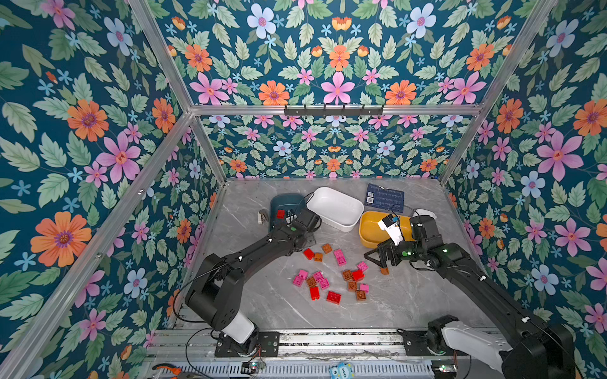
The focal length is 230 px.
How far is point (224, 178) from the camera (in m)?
1.248
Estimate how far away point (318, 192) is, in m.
1.086
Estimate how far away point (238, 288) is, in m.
0.448
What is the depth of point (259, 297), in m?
0.852
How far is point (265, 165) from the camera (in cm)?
118.8
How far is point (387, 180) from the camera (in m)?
1.225
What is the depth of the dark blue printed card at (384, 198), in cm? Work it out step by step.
Actual span ~ 18.1 cm
Opposite edges: (366, 194), (403, 203)
Span in pixels = sqrt((403 - 366)**2 + (203 - 194)**2) = 38 px
Depth = focal length * actual span / span in pixels = 230 * 18.1 / 38 = 109.6 cm
